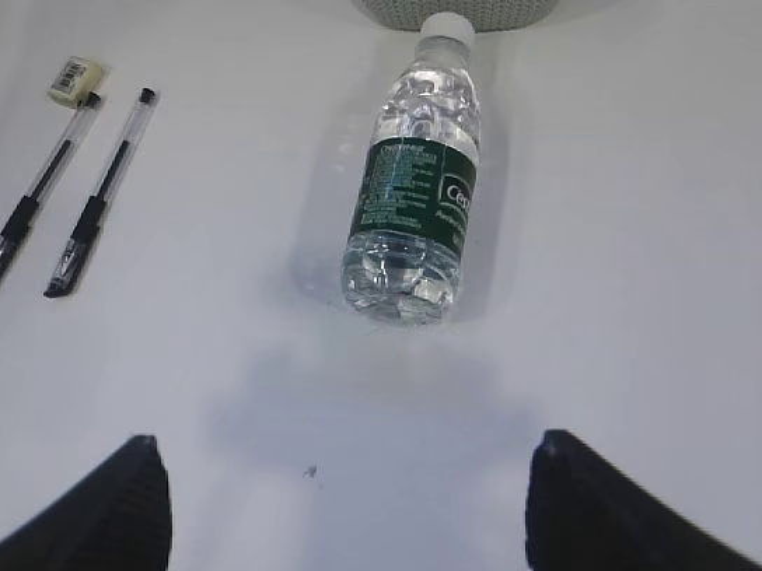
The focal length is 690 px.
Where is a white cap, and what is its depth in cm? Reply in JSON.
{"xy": [446, 24], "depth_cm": 38.9}
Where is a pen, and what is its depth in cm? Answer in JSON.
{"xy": [74, 255], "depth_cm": 41.9}
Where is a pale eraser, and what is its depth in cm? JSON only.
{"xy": [77, 77], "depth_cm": 45.8}
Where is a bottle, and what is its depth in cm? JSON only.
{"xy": [411, 217], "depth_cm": 33.5}
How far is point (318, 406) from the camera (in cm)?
37.1
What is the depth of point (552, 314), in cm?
36.8
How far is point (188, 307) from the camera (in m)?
0.40
